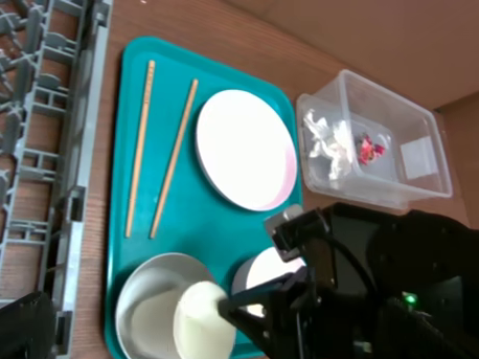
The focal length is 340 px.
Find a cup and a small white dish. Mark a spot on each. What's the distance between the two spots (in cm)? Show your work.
Cup: at (183, 335), depth ≈ 30.1 cm
Small white dish: at (246, 153), depth ≈ 51.4 cm
Gap across the image ≈ 19.8 cm
Depth gap = 51.4 − 30.1 = 21.3 cm
Distance = √(gap across the image² + depth gap²) = √(19.8² + 21.3²) = 29.1 cm
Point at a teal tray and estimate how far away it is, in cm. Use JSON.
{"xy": [211, 230], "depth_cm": 45.1}
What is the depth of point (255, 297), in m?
0.30
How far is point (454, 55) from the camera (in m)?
0.76
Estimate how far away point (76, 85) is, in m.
0.35
